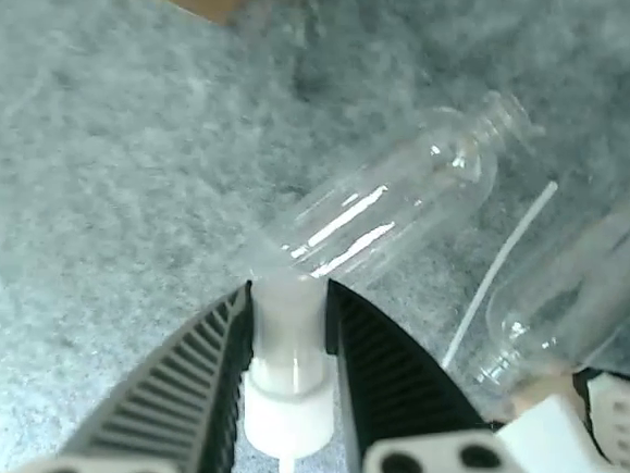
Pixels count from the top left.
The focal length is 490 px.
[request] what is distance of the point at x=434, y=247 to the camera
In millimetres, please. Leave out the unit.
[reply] 208
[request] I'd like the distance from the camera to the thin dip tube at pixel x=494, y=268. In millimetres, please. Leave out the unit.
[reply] 205
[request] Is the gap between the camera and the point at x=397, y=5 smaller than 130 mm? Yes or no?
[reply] No
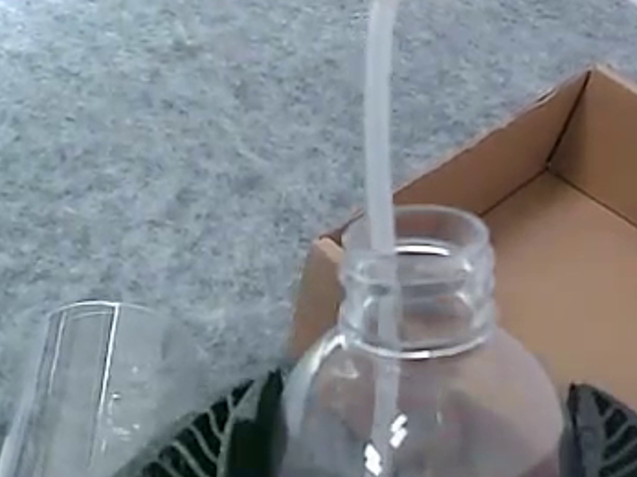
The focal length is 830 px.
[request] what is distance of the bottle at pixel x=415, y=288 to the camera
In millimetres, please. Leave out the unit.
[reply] 116
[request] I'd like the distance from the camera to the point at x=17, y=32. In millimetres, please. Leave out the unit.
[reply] 351
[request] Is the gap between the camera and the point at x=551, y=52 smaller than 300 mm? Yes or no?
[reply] No
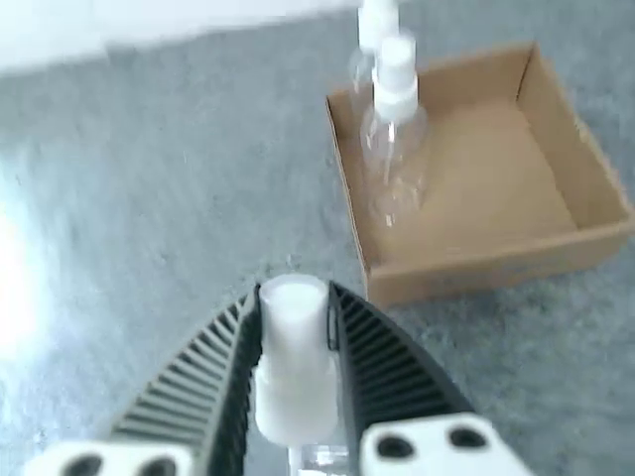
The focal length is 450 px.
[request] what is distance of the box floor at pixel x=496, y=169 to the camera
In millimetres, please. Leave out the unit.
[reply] 338
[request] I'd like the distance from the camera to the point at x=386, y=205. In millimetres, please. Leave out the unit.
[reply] 329
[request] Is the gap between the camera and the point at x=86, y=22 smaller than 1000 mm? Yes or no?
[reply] Yes
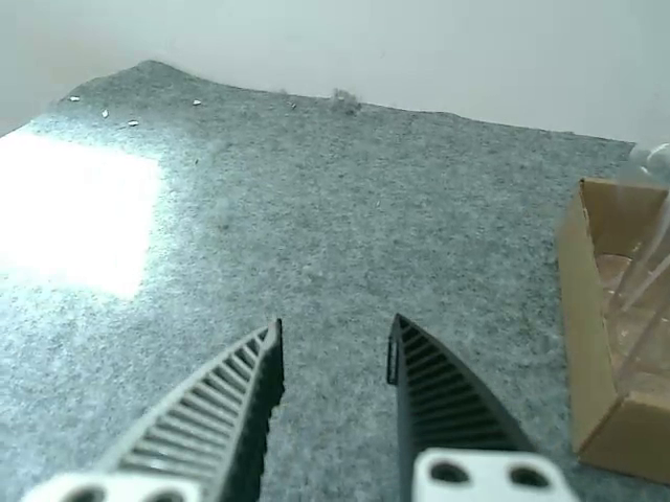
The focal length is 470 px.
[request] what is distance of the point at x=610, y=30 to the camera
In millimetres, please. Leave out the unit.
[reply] 362
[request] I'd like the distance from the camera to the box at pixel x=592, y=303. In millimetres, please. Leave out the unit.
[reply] 218
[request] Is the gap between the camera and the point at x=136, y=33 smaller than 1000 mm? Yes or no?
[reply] Yes
